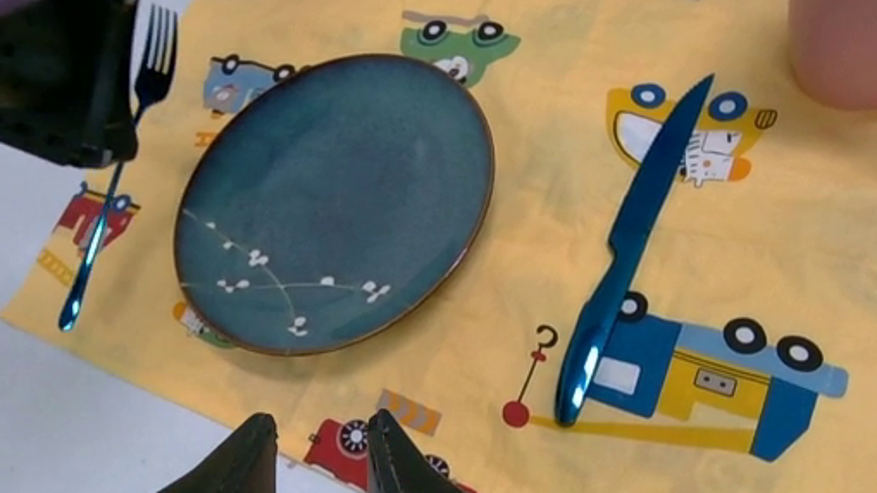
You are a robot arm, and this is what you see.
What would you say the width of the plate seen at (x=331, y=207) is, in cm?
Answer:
Roughly 20.8 centimeters.
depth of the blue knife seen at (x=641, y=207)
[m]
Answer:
The depth is 0.358 meters.
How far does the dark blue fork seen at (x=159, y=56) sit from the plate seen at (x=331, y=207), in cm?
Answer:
Somewhere around 14.4 centimeters.
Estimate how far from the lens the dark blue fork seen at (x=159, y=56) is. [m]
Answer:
Roughly 0.427 meters.
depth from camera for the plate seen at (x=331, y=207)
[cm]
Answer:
About 43.6 centimeters from the camera.
